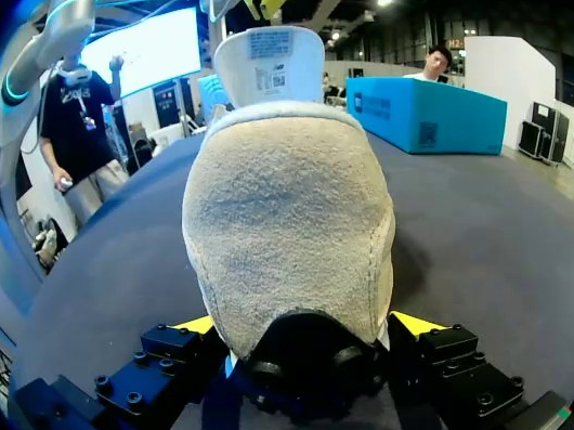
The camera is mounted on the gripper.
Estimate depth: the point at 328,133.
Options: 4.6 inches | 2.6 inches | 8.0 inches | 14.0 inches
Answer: 2.6 inches
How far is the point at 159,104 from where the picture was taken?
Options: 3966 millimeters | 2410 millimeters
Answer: 3966 millimeters
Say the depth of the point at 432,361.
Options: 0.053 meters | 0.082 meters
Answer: 0.053 meters
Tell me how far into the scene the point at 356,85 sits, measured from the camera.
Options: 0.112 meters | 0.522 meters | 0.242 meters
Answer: 0.522 meters
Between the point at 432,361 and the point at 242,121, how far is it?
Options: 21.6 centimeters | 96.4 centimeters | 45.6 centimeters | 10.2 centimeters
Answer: 10.2 centimeters
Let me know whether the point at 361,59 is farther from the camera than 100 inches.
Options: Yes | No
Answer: Yes
